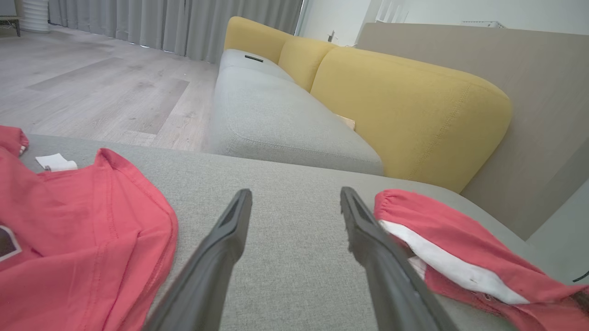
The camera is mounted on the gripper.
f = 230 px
Query: what's the gap in depth from the spot at pixel (286, 190) to the yellow backrest at (405, 105)
Result: About 18.0 inches
Query: From where the camera is, is the spot at pixel (82, 19) the more distant one compared to the spot at pixel (100, 209)?
Result: Yes
Query: From this vantage point, how far off is the spot at pixel (317, 14)?
Result: About 101.8 inches
Query: From the camera, how far is the spot at pixel (366, 185)?
Result: About 18.1 inches
Query: What distance separates the spot at pixel (283, 39) from the camera?
Result: About 99.4 inches
Query: what is distance between the spot at pixel (283, 39) and the yellow backrest at (405, 105)
Result: About 87.3 inches
Query: If I'm looking through this camera, how far away is the spot at pixel (51, 163)?
Result: About 9.7 inches
